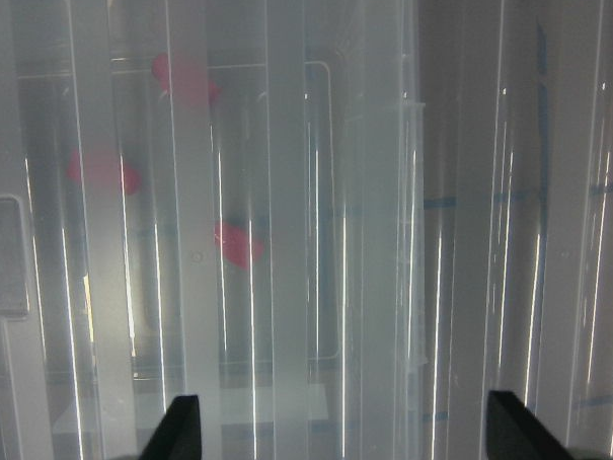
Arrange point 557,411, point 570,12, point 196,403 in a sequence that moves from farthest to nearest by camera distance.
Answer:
1. point 557,411
2. point 570,12
3. point 196,403

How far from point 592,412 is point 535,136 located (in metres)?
0.319

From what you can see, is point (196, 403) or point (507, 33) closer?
point (196, 403)

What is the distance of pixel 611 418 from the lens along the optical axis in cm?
53.1

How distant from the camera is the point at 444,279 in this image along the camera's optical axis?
505 millimetres

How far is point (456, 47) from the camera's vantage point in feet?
1.545

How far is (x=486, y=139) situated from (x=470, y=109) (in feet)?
0.113

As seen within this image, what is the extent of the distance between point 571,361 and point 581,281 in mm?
91

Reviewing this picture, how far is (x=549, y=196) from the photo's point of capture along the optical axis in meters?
0.494

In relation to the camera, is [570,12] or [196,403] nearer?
[196,403]

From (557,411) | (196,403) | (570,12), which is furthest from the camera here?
(557,411)

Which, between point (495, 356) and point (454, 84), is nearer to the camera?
point (454, 84)

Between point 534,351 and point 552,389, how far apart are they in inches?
2.04

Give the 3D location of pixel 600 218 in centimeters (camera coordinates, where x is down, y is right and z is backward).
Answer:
(-1.2, 31.1, -49.8)

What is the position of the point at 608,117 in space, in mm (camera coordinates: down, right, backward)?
(-116, 310, -483)

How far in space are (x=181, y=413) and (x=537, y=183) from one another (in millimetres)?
464

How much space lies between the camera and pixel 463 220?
496 millimetres

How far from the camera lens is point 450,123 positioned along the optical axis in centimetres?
48.2

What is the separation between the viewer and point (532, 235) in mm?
500

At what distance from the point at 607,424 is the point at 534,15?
45.4 centimetres

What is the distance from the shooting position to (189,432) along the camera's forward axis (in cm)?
13.4

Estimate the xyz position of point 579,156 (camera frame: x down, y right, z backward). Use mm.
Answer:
(-76, 283, -488)

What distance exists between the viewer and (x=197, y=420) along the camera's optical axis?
141 millimetres
